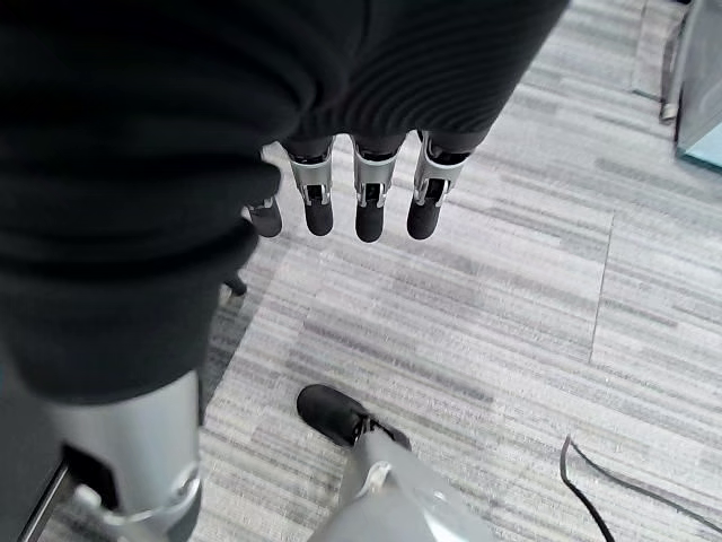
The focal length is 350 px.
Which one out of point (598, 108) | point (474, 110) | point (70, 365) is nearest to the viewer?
point (70, 365)

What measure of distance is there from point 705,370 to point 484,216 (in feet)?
1.38

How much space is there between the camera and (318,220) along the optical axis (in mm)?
189

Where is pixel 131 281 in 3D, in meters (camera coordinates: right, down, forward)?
(-0.036, -0.001, 0.060)

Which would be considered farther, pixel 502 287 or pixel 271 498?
pixel 502 287

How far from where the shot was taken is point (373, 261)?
0.62 meters

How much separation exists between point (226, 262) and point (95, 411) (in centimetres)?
3.8

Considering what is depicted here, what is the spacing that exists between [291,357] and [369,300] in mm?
159

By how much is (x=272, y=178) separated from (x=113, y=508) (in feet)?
0.27

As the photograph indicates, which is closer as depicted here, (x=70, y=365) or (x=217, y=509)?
(x=70, y=365)

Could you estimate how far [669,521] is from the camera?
0.49 meters

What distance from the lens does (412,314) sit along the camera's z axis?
0.59m

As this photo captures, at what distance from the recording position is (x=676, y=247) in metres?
0.63

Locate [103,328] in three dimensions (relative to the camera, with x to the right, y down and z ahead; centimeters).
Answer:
(-4.2, 0.7, 6.2)

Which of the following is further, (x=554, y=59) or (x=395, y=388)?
(x=554, y=59)

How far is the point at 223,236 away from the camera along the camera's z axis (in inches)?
2.73

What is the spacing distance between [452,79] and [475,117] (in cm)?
2.1

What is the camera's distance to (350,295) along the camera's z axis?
60.3 cm

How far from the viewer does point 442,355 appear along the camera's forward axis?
22.51 inches

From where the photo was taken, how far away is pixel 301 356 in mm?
570

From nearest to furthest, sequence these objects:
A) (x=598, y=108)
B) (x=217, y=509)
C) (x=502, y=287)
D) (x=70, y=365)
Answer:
(x=70, y=365)
(x=217, y=509)
(x=502, y=287)
(x=598, y=108)

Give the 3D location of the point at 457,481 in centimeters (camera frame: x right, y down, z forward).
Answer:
(16.2, 27.7, 51.5)

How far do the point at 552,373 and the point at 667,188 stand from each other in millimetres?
438
